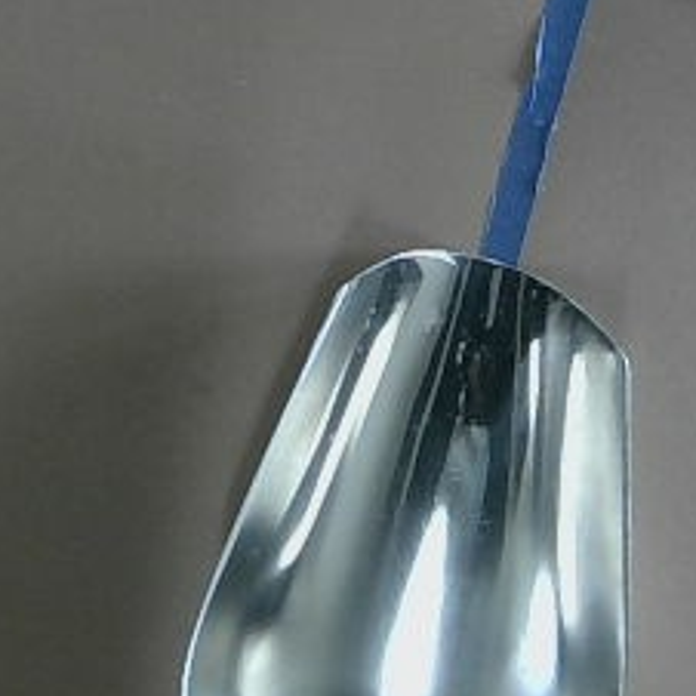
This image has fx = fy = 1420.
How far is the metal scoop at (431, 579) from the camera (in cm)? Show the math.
Real span: about 9.5 cm
Endpoints: (216, 574), (623, 585)
Apparent span = sqrt((623 - 216)^2 + (585 - 574)^2) = 407 px
Depth = focal length * real span / apparent span = 1420 * 9.5 / 407 = 33.1 cm
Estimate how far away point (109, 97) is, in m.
0.353
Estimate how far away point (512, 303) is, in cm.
34.2
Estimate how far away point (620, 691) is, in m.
0.331
